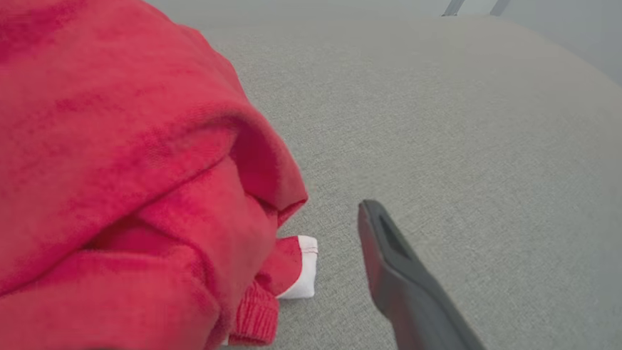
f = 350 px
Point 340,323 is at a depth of 18.8 cm.
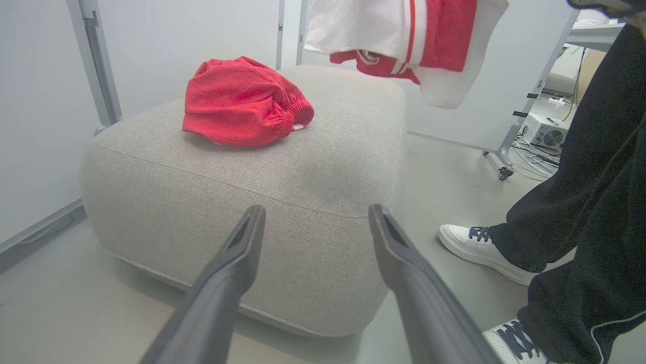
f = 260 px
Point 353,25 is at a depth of 20.8 cm.
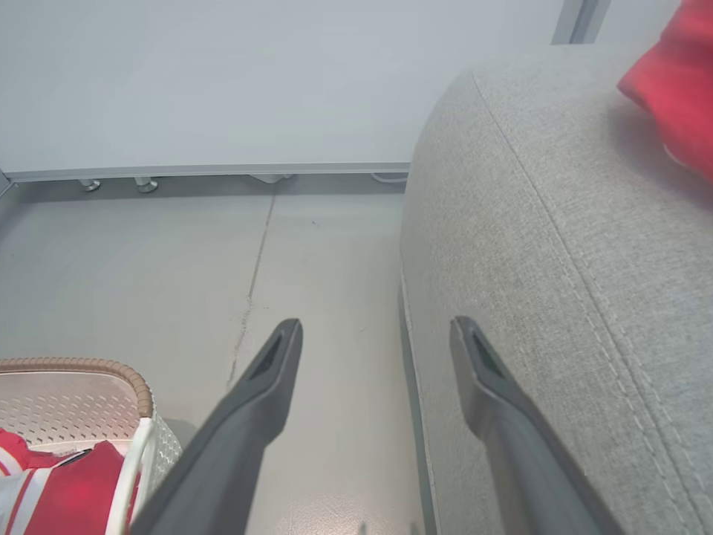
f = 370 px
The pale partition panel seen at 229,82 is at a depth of 54.8 cm.
